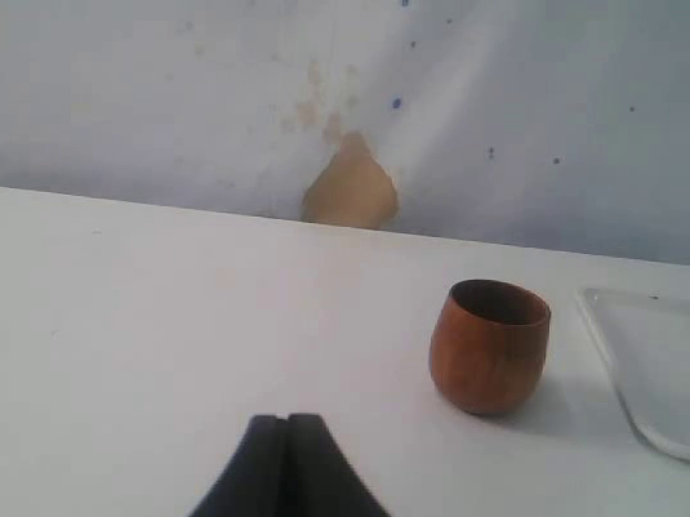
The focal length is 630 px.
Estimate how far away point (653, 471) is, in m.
0.340
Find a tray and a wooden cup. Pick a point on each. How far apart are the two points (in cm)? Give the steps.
Tray: at (639, 374), depth: about 42.3 cm
Wooden cup: at (490, 346), depth: about 33.5 cm
Gap across the image: about 13.0 cm
Depth gap = 42.3 - 33.5 = 8.8 cm
Straight-line distance = sqrt(gap across the image^2 + depth gap^2) = sqrt(13.0^2 + 8.8^2) = 15.7 cm
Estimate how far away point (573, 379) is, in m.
0.414
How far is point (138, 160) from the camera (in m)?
0.637
